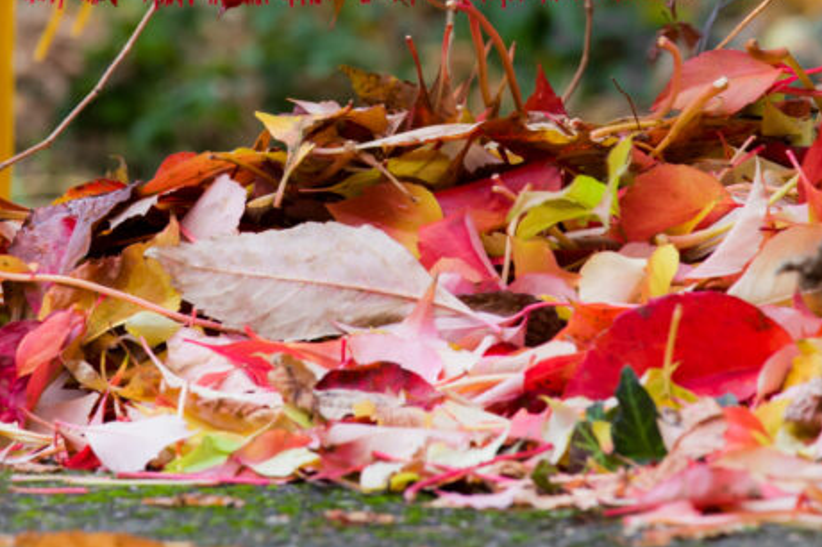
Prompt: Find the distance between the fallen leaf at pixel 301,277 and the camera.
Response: ~98.0cm

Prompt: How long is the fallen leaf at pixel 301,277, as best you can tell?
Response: ~11.8cm

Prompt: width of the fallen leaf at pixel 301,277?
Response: ~4.4cm

